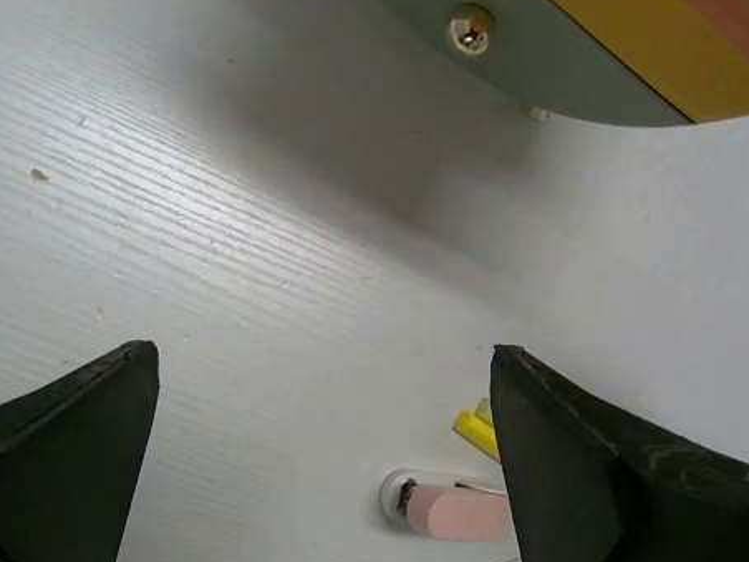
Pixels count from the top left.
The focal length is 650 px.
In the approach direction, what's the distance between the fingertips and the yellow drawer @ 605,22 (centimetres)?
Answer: 16.7
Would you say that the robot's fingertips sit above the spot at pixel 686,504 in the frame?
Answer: yes
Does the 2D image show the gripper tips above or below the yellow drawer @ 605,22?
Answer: below
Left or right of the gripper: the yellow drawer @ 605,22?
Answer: right
